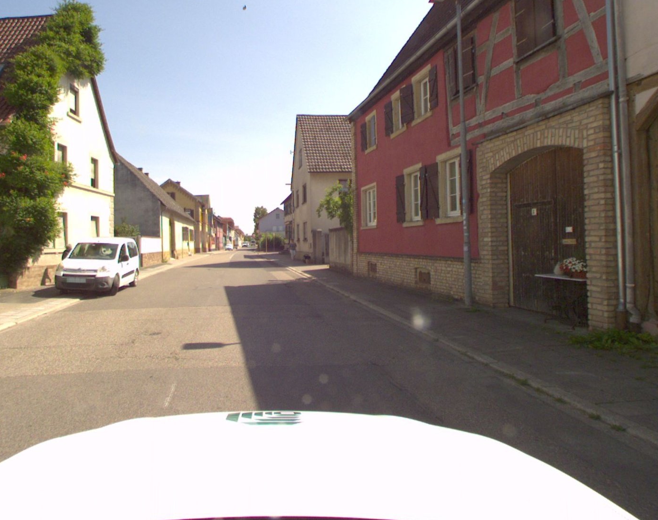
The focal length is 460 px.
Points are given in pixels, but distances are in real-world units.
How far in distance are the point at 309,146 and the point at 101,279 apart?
69.5 feet

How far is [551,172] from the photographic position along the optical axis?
857cm

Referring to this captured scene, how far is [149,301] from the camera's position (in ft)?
38.3

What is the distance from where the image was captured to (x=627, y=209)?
6910 mm

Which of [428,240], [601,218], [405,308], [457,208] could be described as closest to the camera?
[601,218]

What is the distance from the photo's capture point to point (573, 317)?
26.3 ft

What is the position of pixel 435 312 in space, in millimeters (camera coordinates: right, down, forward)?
(2020, 1006, 9623)

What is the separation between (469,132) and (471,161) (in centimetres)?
71

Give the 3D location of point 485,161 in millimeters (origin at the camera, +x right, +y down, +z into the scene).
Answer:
(3048, -1978, 9760)

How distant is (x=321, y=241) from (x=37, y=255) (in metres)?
16.4

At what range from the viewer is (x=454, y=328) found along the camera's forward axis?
8.13 metres

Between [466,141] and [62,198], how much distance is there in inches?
580

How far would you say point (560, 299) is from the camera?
337 inches

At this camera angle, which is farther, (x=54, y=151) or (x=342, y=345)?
(x=54, y=151)

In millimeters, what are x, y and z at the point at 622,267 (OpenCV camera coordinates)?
(3939, 74, 7063)

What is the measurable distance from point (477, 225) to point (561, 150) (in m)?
2.42

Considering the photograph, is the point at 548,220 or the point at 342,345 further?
the point at 548,220

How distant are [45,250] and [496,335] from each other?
49.4 ft

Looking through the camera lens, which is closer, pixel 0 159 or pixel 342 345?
pixel 342 345

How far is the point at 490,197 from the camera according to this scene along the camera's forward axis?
9.71 m

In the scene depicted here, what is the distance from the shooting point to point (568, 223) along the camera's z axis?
8.29 meters

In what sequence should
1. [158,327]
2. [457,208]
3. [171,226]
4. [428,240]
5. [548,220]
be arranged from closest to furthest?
[158,327]
[548,220]
[457,208]
[428,240]
[171,226]

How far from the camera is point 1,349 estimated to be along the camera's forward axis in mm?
6234
